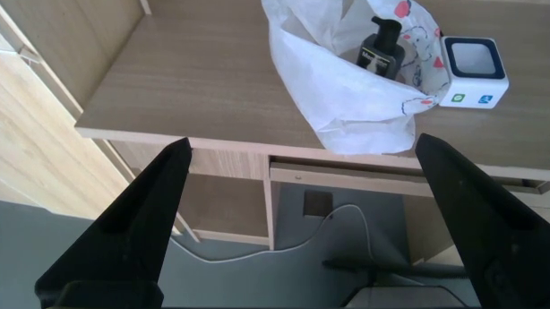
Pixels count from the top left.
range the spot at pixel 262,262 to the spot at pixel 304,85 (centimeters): 82.0
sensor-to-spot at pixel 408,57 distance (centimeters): 52.0
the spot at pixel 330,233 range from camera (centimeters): 110.8
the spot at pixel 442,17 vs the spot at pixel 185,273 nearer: spot at pixel 442,17
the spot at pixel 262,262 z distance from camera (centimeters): 104.7
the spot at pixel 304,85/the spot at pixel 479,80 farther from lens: spot at pixel 479,80
